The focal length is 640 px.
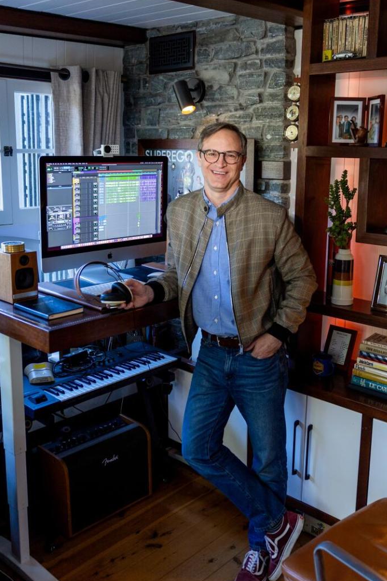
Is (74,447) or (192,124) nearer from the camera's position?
(74,447)

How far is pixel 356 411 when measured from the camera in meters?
2.59

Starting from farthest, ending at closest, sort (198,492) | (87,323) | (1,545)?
1. (198,492)
2. (1,545)
3. (87,323)

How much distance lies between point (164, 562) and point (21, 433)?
810 millimetres

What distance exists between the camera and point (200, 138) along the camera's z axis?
240cm

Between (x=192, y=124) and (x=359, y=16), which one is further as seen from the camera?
(x=192, y=124)

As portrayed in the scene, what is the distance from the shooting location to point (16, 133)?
3.57 m

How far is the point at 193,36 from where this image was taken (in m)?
3.40

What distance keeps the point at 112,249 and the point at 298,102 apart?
1129 millimetres

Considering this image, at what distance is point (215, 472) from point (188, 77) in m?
2.09

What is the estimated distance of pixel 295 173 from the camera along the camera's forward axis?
302 cm

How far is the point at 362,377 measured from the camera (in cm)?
266

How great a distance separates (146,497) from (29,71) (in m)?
2.32

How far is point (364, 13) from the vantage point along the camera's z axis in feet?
8.49

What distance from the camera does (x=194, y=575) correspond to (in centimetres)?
259

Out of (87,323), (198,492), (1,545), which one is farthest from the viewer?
(198,492)

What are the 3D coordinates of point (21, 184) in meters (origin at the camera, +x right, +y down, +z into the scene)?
(-0.97, -0.60, 3.65)

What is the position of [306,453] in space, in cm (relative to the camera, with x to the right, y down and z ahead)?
(49, 71, 280)

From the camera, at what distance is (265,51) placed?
9.97 ft

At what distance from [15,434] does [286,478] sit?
107cm

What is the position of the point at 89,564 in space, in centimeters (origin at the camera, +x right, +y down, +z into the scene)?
(-42, 111, 265)

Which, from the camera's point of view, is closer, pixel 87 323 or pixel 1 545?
pixel 87 323

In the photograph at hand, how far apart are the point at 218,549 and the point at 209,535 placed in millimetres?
100
